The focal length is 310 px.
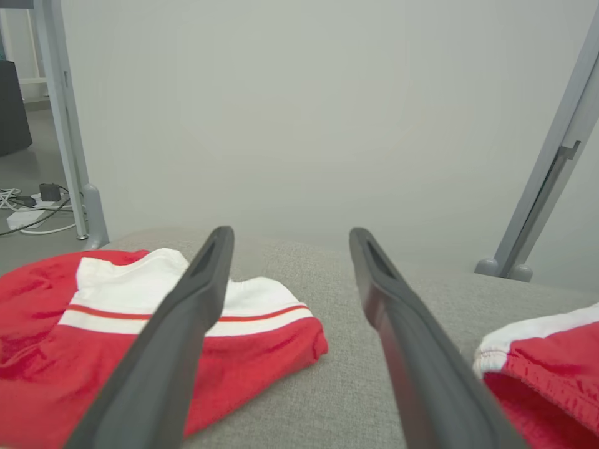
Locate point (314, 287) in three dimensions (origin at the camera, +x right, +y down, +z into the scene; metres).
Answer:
(0.015, 0.063, 0.308)

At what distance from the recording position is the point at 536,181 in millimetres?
562

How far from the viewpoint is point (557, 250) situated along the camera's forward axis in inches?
23.94

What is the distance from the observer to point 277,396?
0.658 feet

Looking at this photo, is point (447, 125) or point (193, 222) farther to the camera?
point (193, 222)

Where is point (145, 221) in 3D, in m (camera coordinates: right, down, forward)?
(-0.400, -0.007, 0.793)

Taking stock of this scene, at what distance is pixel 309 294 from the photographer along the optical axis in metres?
0.299

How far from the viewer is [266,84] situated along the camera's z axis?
0.584 m

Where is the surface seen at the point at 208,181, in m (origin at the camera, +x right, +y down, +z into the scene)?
(-0.208, -0.100, 0.702)

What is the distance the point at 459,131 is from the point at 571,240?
324mm

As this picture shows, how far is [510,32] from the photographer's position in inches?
18.53

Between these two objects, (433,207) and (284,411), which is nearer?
(284,411)

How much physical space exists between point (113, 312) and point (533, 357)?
0.845 ft

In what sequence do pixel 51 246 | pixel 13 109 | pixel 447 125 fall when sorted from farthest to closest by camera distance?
pixel 13 109
pixel 51 246
pixel 447 125

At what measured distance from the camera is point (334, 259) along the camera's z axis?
37.0cm

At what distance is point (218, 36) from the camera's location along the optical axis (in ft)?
1.849

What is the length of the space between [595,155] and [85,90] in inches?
40.73

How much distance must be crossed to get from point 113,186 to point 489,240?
0.880 m

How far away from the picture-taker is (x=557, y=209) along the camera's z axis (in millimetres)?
574

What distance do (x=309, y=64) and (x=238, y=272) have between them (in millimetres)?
423

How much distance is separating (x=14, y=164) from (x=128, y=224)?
46.76 inches

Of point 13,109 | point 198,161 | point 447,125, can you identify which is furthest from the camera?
point 13,109

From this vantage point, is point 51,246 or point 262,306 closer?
point 262,306
